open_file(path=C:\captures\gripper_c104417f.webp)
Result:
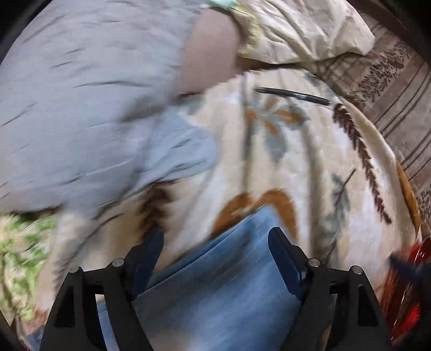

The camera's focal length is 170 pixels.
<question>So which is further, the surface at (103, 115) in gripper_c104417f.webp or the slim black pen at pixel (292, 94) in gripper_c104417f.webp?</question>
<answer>the slim black pen at pixel (292, 94) in gripper_c104417f.webp</answer>
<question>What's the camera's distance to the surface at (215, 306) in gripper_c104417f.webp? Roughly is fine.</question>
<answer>Depth: 128 mm.</answer>
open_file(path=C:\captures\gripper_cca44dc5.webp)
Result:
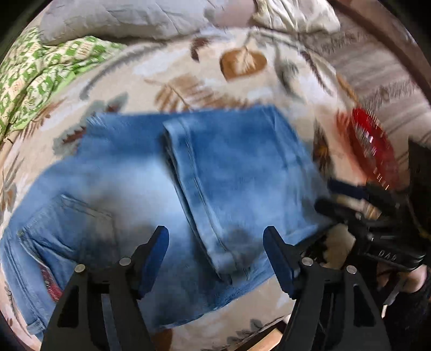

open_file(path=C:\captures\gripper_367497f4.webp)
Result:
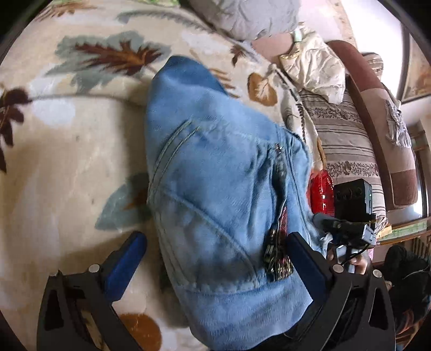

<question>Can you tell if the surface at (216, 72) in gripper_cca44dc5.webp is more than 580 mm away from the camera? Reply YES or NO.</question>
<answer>NO</answer>
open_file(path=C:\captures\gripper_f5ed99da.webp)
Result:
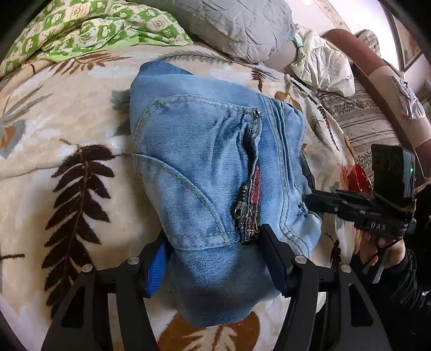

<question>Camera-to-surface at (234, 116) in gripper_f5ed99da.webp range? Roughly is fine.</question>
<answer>About 120 mm from the camera.</answer>
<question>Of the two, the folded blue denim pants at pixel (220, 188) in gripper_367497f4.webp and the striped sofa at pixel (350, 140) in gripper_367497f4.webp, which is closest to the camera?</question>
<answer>The closer one is the folded blue denim pants.</answer>
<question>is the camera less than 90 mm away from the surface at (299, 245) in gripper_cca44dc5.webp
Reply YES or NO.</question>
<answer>NO</answer>
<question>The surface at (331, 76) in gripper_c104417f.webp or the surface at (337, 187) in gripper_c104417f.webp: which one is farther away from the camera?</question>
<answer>That would be the surface at (331, 76) in gripper_c104417f.webp.</answer>
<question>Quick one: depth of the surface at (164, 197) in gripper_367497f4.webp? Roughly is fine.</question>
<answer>Depth: 92 mm.</answer>
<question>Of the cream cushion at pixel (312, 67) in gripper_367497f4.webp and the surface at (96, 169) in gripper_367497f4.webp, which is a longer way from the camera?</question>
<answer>The cream cushion at pixel (312, 67) in gripper_367497f4.webp, by depth.</answer>
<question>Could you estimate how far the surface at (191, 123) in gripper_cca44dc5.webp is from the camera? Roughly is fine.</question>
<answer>Around 149 mm.</answer>
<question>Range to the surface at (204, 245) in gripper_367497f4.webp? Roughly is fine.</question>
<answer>That's 88 mm.</answer>
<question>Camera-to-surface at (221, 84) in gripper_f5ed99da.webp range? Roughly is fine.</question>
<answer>Maybe 136 mm.</answer>
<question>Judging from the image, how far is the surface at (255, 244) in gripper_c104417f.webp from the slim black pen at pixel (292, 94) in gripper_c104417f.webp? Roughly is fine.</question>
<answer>approx 253 mm</answer>
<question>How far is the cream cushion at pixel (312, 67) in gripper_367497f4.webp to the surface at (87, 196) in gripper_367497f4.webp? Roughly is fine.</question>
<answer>Somewhere around 821 mm.</answer>
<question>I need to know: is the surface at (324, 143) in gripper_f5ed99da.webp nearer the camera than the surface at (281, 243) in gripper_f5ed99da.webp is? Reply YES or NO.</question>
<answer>NO</answer>
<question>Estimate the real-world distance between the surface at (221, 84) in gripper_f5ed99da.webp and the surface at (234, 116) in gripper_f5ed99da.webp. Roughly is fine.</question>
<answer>Somewhere around 47 mm.</answer>
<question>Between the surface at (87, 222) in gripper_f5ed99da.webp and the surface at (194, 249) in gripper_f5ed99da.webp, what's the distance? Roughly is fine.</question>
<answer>The distance is about 88 mm.</answer>
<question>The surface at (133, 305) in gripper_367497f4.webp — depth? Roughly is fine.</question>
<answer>The depth is 86 mm.</answer>
